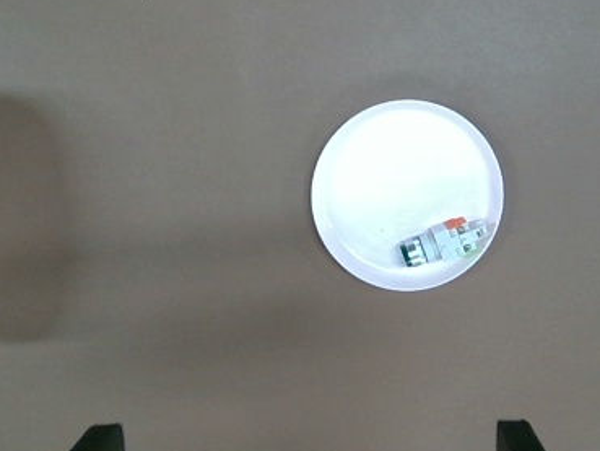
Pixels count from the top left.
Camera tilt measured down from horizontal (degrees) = 79
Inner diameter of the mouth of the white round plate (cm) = 17.0
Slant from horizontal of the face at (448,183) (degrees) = 1
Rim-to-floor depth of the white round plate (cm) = 1.4
